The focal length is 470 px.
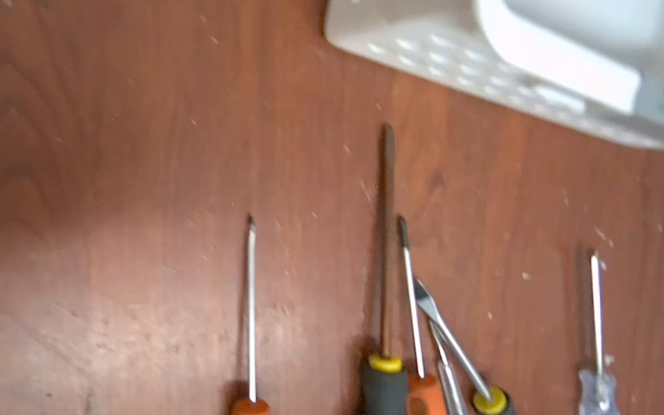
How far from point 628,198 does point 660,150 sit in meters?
0.03

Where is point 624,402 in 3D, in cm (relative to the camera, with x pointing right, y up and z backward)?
(16.3, -10.8, -34.6)

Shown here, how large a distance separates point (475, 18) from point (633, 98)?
0.06 metres

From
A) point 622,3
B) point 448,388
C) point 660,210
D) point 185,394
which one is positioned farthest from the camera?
point 660,210

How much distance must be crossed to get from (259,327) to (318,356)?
0.110ft

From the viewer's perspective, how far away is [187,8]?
0.16m

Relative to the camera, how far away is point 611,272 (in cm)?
31.9

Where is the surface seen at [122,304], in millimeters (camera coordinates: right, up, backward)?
(-81, -36, -168)

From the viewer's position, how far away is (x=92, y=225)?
0.16m

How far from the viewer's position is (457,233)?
0.25m

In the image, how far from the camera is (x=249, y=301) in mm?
195

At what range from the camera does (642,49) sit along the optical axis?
0.980 feet

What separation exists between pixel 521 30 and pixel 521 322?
19.0 cm

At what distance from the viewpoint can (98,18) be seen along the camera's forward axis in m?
0.15

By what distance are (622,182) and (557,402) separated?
0.12 meters

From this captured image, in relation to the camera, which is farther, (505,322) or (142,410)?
(505,322)

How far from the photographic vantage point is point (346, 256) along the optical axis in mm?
222

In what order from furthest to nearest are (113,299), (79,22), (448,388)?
(448,388) → (113,299) → (79,22)

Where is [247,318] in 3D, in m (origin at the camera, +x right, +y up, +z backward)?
(-0.038, -0.044, -0.199)

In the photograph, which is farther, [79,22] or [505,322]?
[505,322]

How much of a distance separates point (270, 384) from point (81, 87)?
0.14 metres

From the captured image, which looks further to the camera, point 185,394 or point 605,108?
point 185,394

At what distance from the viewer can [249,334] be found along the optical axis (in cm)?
19.8
